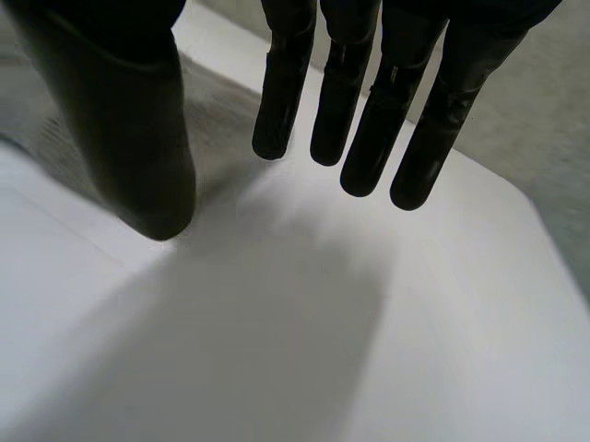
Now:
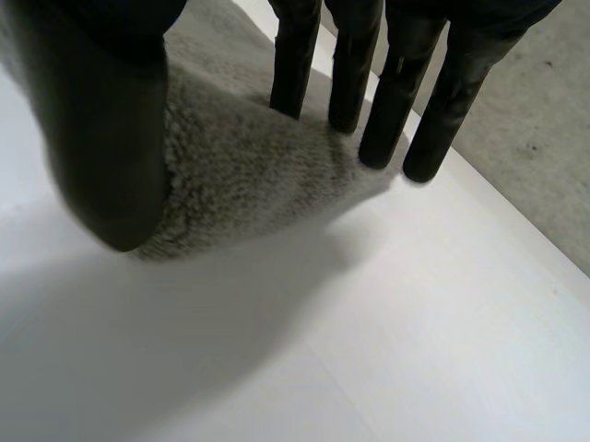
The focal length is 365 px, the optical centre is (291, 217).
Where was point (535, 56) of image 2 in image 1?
out of view
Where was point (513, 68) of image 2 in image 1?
out of view
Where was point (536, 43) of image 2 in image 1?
out of view
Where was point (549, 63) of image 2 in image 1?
out of view
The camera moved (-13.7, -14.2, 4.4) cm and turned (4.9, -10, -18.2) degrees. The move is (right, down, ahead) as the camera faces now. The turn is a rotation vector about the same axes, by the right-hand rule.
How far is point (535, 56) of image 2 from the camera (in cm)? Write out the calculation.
In image 1: out of view, so can't triangulate
Estimated depth: about 51.4 cm
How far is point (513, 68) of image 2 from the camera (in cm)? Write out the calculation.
In image 1: out of view, so can't triangulate
Estimated depth: about 53.1 cm
